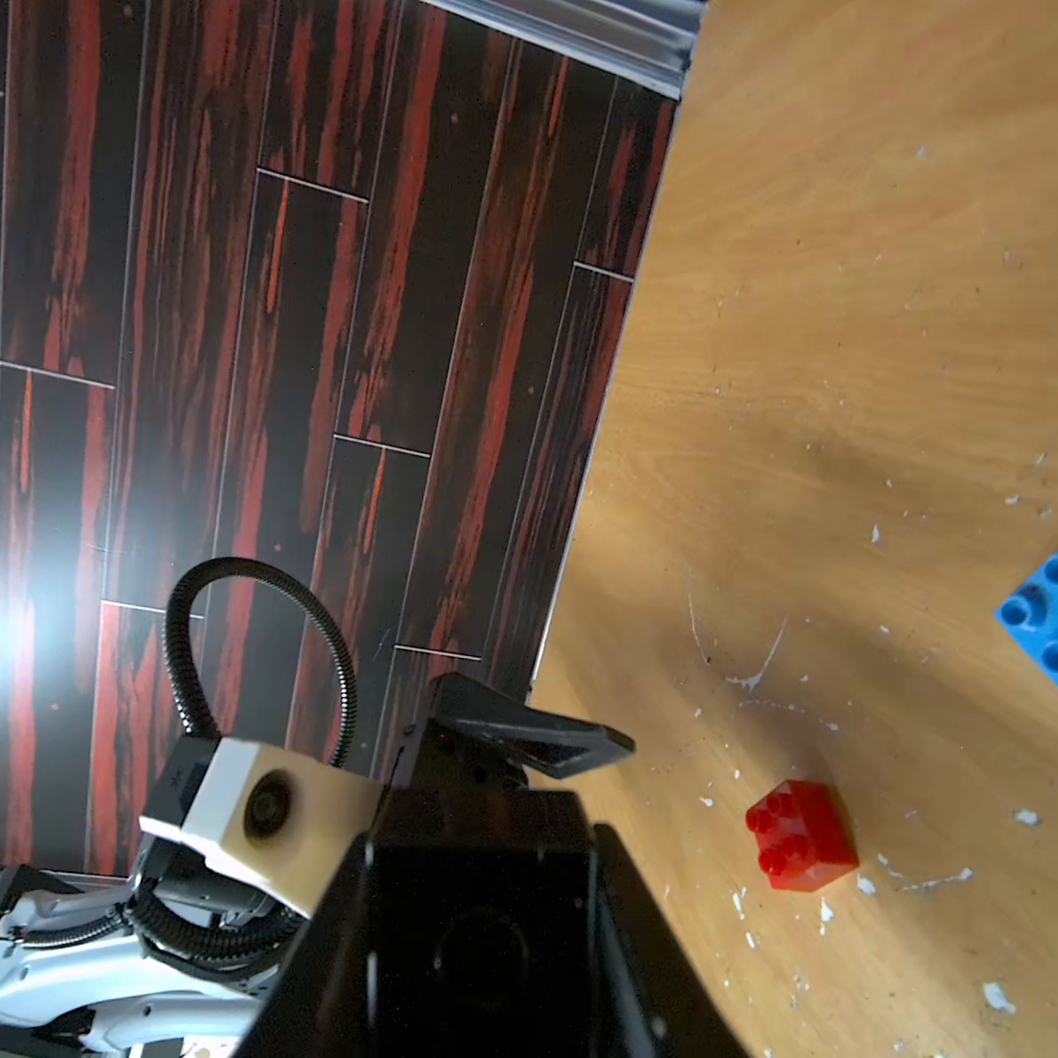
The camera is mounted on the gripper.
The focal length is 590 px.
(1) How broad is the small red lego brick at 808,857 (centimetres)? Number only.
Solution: 3.5
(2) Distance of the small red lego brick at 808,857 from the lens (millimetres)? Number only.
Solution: 235
